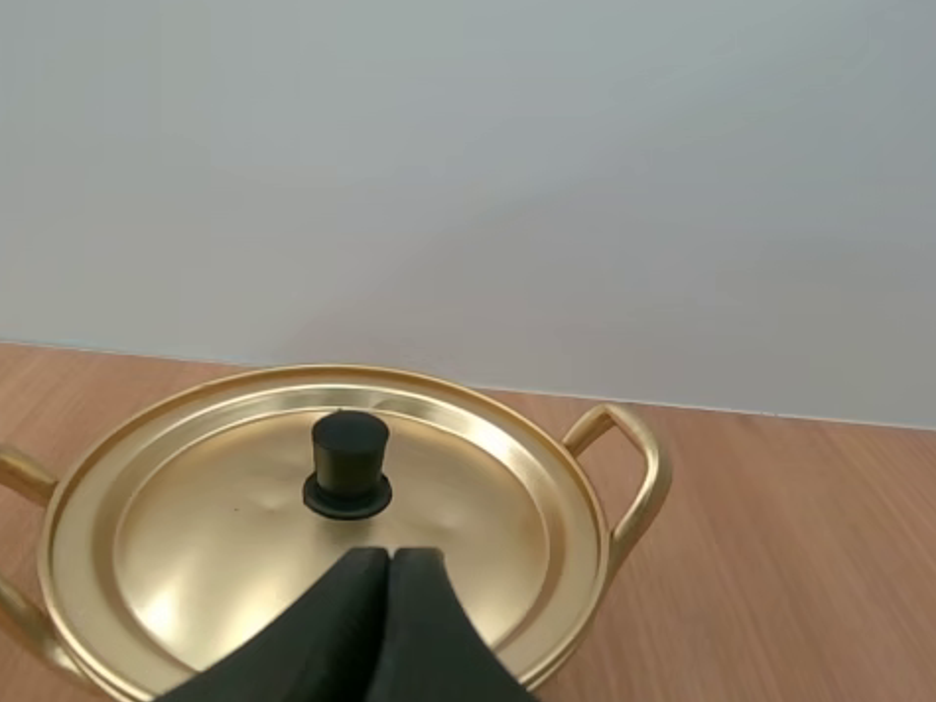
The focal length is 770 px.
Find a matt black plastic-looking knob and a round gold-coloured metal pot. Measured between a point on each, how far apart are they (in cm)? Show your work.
Matt black plastic-looking knob: at (347, 490), depth ≈ 22.9 cm
Round gold-coloured metal pot: at (180, 543), depth ≈ 22.1 cm
Offset in the image plane ≈ 4.9 cm
Depth offset = 22.9 - 22.1 = 0.8 cm
Straight-line distance = √(offset in the image plane² + depth offset²) = √(4.9² + 0.8²) = 5.0 cm
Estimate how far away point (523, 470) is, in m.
0.28
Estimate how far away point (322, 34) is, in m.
0.35
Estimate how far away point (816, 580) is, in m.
0.34
